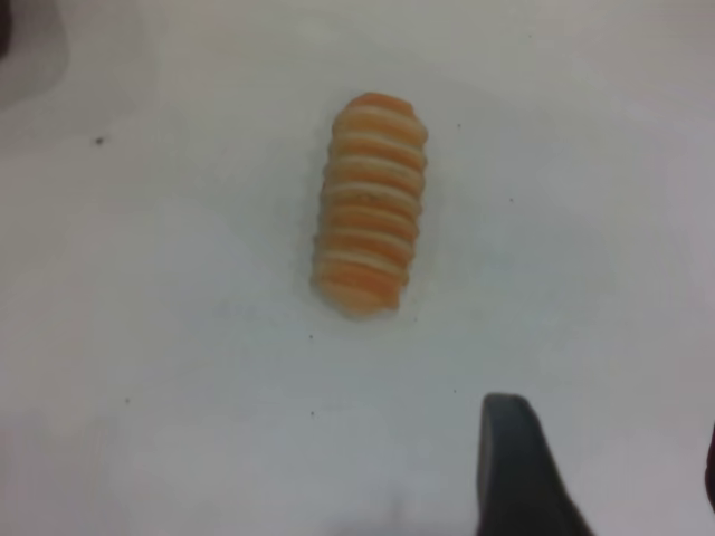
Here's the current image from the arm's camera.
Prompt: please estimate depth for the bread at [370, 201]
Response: 40.3 cm

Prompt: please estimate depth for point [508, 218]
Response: 45.4 cm

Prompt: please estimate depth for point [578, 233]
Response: 45.4 cm

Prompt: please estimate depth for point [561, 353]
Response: 42.5 cm

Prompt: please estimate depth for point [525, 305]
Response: 43.4 cm

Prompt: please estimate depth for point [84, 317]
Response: 40.6 cm

